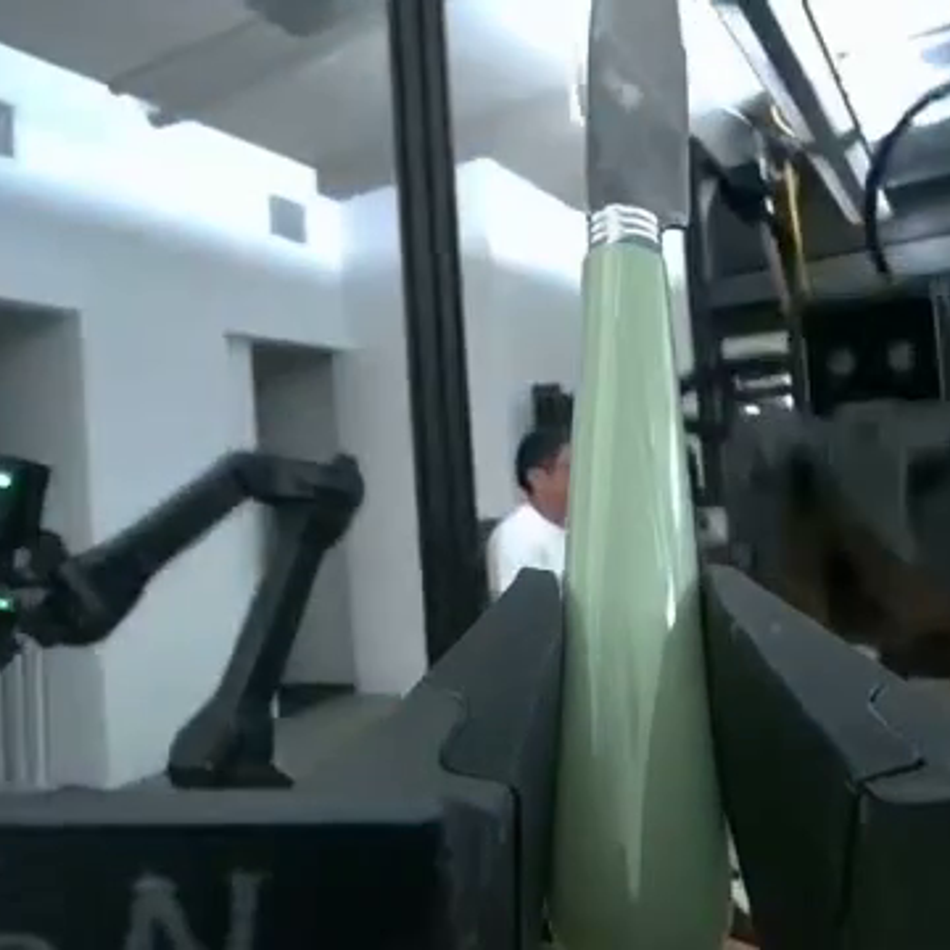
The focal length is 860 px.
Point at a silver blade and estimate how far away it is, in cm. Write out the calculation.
Position in the image: (637, 56)
Edges: (587, 113), (687, 113)
Size in the image = 687 − 587 = 100 px
True size ≈ 1.7 cm
Depth = focal length × true size ÷ size in the image = 860 × 1.7 ÷ 100 = 14.6 cm
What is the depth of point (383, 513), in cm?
474.3
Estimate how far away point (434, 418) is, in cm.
60.9
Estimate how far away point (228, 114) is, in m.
4.009
